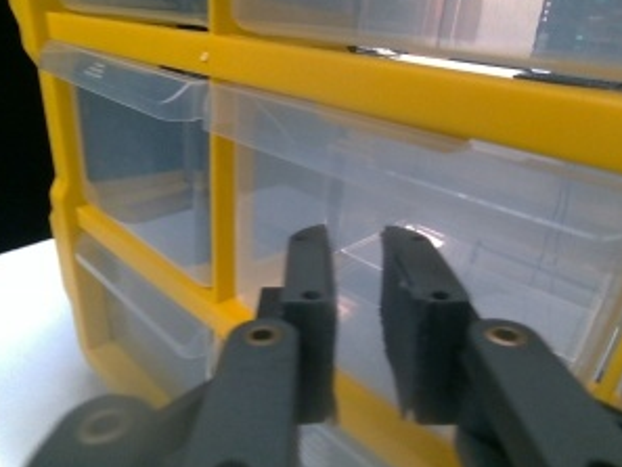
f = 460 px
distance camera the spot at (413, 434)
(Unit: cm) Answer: 11.6
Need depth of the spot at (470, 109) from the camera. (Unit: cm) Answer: 8.6
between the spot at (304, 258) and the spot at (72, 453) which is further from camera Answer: spot at (304, 258)
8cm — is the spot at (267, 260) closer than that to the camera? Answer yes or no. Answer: no
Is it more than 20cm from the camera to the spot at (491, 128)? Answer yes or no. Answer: no
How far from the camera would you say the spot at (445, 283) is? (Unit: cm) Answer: 8.0
